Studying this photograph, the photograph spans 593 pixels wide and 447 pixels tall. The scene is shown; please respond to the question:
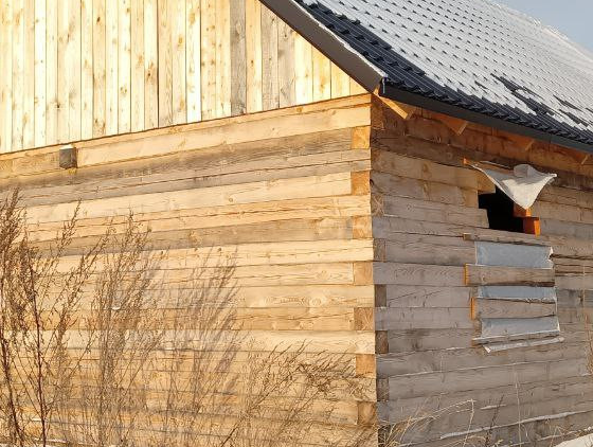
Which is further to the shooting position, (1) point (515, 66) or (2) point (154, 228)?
(1) point (515, 66)

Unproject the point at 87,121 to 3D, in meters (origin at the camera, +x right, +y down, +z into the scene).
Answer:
(-2.15, -1.05, 10.39)

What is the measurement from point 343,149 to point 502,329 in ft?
8.11

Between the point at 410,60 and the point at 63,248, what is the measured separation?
3.89 metres

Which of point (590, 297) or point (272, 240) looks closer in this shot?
point (272, 240)

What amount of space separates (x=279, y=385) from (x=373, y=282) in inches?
46.2

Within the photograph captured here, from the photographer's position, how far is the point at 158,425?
9354 mm

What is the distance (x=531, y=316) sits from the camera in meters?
10.1

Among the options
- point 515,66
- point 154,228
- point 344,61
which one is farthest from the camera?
point 515,66

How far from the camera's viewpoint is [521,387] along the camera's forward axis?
32.7 ft

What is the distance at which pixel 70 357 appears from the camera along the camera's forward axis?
10.0 m

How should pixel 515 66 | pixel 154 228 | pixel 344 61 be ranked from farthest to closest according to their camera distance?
pixel 515 66
pixel 154 228
pixel 344 61

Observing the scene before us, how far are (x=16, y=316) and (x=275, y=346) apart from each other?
226cm

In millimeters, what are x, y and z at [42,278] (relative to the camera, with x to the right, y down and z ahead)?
(-2552, 548, 10183)

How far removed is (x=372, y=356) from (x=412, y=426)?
2.59 ft

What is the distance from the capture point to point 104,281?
9634 mm

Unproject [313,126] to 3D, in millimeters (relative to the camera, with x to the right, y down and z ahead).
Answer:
(143, -815, 8594)

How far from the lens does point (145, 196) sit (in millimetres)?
9745

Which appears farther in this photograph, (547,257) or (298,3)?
(547,257)

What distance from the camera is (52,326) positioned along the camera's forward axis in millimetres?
10219

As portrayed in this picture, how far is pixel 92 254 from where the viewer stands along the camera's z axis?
31.2 ft

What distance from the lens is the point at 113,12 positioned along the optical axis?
10.2 m

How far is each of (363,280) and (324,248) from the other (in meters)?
0.46
